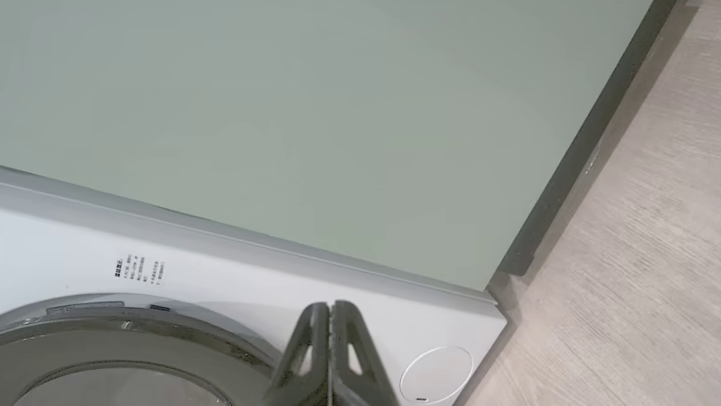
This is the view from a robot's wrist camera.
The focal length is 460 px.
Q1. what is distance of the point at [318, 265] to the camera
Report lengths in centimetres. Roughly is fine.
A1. 54 cm

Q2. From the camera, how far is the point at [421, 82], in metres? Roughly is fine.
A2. 0.50 m

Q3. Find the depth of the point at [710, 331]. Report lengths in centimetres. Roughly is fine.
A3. 44 cm

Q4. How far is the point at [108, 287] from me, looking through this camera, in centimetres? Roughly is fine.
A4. 47 cm

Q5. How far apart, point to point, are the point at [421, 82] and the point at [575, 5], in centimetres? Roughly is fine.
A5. 18 cm

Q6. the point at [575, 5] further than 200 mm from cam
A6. Yes

